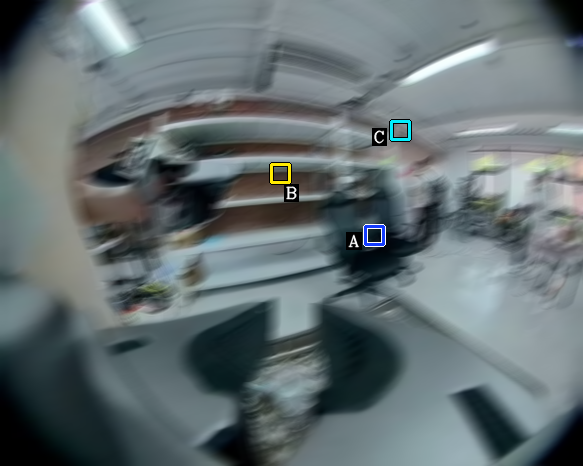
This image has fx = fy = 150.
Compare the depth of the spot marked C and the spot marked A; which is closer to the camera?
spot marked A
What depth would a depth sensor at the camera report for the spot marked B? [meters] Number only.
2.08
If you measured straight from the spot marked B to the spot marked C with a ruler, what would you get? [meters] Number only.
3.11
